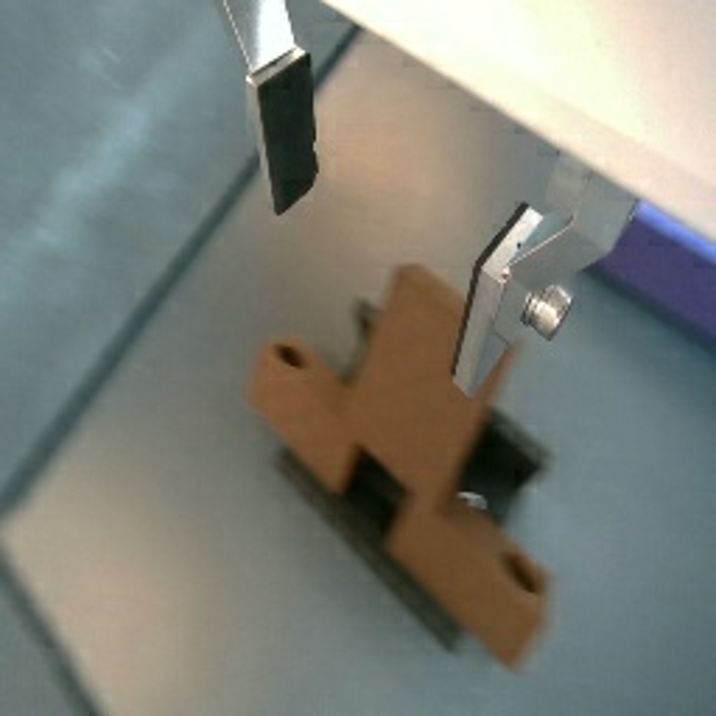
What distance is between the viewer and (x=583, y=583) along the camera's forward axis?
240 mm

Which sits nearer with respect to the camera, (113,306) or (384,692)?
(384,692)

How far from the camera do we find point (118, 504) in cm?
28.5

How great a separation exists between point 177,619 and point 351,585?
105mm

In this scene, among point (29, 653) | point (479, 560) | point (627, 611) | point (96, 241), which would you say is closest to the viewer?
point (479, 560)

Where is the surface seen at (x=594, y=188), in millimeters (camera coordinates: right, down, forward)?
(50, -26, 88)

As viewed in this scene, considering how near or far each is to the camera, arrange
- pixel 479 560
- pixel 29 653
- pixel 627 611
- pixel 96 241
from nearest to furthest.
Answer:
pixel 479 560, pixel 627 611, pixel 29 653, pixel 96 241

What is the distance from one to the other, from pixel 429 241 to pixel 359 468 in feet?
0.440

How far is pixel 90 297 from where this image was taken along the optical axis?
30.3 cm

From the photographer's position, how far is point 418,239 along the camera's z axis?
31.7 centimetres

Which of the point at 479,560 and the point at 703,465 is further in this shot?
the point at 703,465

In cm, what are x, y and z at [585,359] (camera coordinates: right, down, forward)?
(15.1, 0.1, 27.7)

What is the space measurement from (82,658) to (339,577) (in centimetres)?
15.9

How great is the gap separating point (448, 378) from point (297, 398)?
86mm

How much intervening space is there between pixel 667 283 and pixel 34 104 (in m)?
0.405

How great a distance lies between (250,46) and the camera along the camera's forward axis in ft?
0.433

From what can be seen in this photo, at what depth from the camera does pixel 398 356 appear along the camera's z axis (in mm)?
211

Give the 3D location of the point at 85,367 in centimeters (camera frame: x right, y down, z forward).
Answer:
(-18.7, 0.6, 30.5)

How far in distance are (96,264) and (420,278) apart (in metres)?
0.232

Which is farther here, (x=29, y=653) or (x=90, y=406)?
(x=90, y=406)

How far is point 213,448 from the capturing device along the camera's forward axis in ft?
0.946

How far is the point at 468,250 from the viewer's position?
0.310 metres

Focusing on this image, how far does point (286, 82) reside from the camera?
140 mm
